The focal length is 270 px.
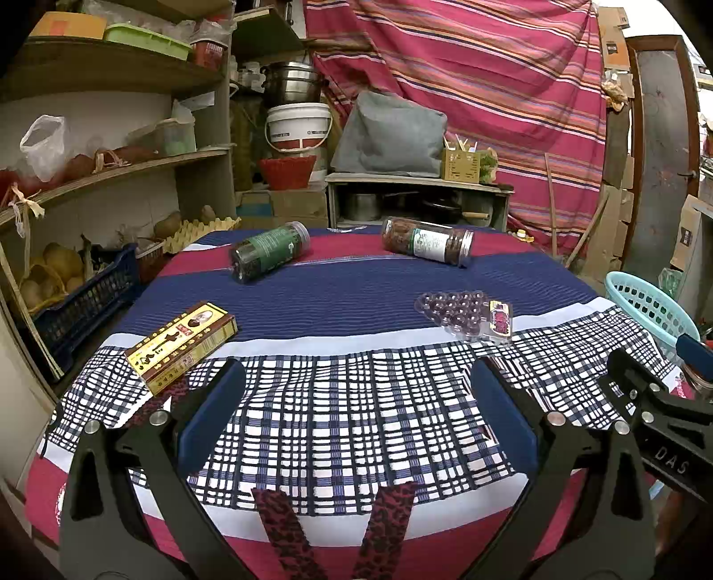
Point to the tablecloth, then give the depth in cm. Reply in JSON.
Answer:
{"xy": [348, 285], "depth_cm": 36.7}

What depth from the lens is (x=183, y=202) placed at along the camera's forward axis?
92.2 centimetres

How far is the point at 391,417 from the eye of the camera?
187 millimetres

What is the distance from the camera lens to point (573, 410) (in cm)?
16.5

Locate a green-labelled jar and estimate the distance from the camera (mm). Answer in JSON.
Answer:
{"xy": [269, 256], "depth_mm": 387}

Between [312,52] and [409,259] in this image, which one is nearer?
[409,259]

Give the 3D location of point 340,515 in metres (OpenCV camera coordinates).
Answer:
(-0.009, 0.137, 0.120)

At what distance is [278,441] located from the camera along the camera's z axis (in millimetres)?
168

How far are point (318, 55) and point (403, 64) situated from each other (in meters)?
0.46

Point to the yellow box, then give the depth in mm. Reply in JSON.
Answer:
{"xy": [182, 345], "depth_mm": 223}

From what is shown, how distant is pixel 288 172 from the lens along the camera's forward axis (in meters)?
0.97

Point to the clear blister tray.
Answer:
(463, 309)

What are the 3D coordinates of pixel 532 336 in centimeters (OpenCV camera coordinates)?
(19.7, 5.8, 25.9)

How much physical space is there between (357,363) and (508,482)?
0.16 metres

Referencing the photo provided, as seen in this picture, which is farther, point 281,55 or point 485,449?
point 281,55

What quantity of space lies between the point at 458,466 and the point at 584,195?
6.501 feet

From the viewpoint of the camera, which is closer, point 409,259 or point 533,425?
point 533,425

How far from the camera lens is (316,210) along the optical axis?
94.5 centimetres

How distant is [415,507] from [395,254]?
0.38m

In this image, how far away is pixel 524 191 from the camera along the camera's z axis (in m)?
1.36

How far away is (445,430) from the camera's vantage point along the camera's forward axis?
0.567 ft

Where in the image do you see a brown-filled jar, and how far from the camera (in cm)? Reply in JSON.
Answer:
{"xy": [427, 243], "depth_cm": 41.9}
